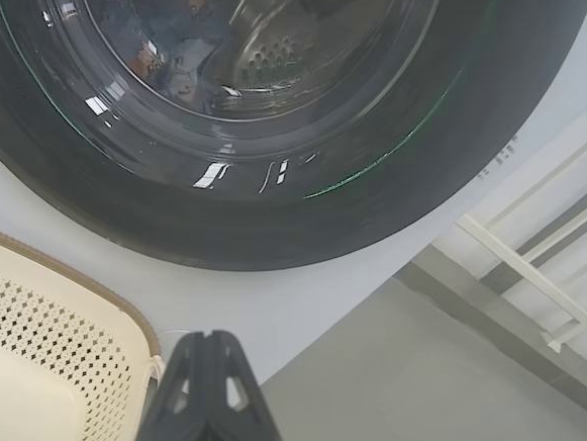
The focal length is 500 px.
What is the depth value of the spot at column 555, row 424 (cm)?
148.2

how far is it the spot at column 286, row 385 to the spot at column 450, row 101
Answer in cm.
54.9

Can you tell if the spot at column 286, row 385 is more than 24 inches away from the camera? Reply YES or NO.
YES

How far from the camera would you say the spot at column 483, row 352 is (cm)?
151.9

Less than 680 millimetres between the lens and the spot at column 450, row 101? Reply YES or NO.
YES

